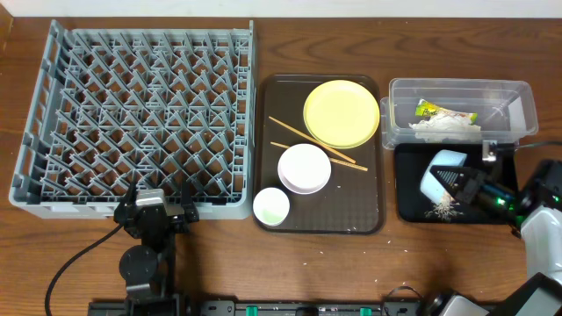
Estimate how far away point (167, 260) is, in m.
0.67
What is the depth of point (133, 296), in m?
0.58
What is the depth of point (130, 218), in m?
0.69
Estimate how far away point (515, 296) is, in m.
0.45
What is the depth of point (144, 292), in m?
0.58
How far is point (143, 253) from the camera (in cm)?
59.9
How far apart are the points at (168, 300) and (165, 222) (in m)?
0.13
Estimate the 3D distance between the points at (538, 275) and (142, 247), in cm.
51.6
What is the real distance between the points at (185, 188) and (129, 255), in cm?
17.1
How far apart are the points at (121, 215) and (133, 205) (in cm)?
5.9
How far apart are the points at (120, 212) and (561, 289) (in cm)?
63.6
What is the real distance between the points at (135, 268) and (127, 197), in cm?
16.6
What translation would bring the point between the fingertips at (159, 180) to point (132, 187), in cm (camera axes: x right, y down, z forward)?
-4.3, 1.2, -2.4
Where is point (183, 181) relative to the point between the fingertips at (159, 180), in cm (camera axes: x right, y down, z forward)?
4.9, 0.1, -1.1
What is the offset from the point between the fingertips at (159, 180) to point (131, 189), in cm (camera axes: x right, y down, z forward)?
-4.3, 1.4, -2.7
